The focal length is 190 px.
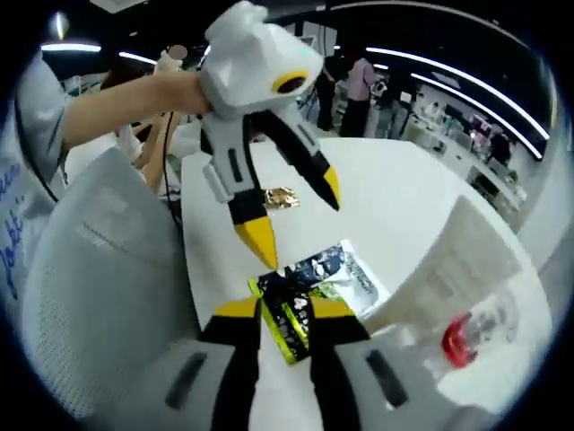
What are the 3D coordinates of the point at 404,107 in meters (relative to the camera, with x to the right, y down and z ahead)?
(1.456, -1.314, 1.691)

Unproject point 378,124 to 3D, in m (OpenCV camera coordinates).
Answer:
(1.240, -1.204, 2.090)

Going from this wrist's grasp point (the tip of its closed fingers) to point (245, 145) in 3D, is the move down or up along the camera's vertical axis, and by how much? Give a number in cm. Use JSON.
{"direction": "up", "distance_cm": 10.7}

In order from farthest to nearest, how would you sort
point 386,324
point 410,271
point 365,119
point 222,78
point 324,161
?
point 365,119 > point 410,271 > point 324,161 > point 386,324 > point 222,78

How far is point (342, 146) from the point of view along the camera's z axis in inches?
23.31

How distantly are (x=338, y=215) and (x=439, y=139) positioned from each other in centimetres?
236.1

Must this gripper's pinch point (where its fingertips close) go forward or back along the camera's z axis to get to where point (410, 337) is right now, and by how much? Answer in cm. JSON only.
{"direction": "back", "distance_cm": 5.1}

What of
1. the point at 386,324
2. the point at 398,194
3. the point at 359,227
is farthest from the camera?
the point at 398,194

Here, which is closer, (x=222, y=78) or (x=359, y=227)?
(x=222, y=78)

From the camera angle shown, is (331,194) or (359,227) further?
(359,227)

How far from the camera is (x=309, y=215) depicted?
0.324 metres

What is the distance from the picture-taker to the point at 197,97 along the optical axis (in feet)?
0.400

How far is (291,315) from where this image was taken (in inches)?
7.56

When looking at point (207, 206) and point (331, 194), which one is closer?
point (331, 194)

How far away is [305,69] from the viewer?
0.093 meters

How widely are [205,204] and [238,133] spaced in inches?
8.82

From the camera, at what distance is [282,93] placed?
11.2cm

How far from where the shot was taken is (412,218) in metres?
0.346

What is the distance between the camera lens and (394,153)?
643 mm

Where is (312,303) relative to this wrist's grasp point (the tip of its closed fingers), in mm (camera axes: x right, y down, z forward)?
(3, -7, -33)

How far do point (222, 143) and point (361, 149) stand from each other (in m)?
0.597

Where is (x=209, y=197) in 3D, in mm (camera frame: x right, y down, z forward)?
(-145, -33, 337)

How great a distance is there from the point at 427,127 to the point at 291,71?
275.0 centimetres

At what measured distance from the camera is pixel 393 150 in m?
0.666

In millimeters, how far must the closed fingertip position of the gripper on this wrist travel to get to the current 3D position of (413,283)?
79

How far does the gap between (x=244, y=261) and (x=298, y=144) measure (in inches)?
6.43

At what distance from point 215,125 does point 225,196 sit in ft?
0.176
